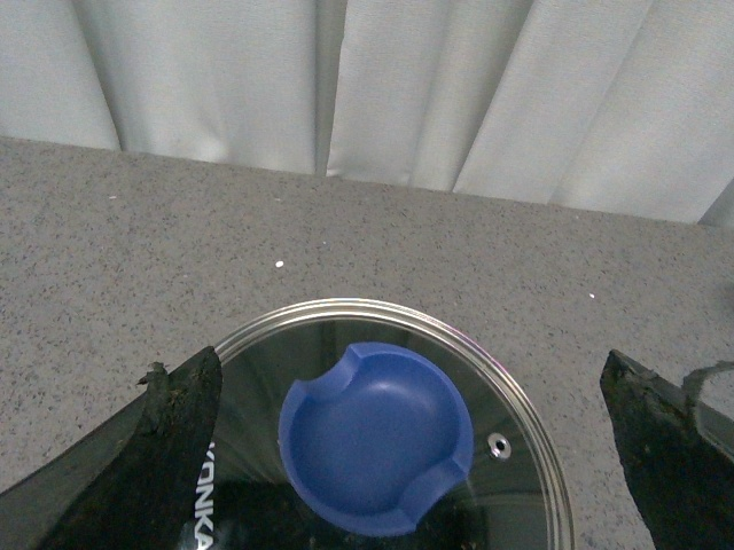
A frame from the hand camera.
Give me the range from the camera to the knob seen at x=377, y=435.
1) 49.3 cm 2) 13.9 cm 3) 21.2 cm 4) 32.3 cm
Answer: 2
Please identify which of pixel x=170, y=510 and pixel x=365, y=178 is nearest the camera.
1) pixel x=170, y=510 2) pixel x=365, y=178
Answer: 1
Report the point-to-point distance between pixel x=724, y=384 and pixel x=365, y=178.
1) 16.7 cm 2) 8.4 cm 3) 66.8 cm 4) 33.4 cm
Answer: 4
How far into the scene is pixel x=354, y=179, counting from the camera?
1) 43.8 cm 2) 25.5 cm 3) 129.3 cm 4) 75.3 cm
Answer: 1
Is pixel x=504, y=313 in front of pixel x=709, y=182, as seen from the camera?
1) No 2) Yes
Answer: 2
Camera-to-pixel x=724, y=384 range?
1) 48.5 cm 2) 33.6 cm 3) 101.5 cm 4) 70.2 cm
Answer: 2
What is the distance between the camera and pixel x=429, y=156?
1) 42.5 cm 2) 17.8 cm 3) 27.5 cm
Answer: 1
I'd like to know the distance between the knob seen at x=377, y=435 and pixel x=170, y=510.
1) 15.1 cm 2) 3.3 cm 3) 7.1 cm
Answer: 3
